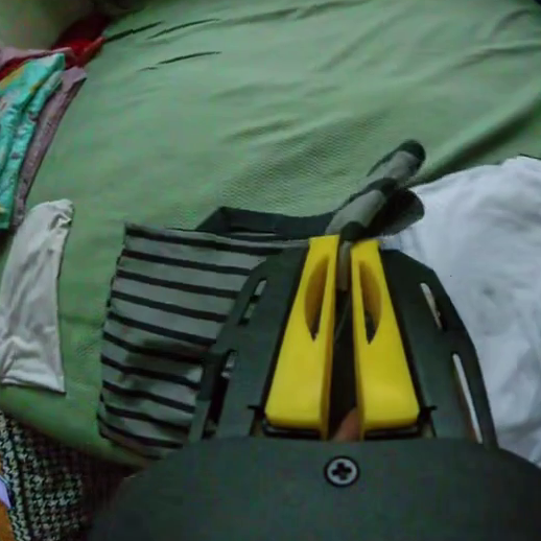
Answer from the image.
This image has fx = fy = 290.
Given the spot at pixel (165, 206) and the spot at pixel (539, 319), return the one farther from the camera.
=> The spot at pixel (165, 206)
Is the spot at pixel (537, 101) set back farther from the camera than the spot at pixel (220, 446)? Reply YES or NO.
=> YES
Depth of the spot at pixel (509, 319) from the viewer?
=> 23.2cm
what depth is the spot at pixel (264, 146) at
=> 52.7cm
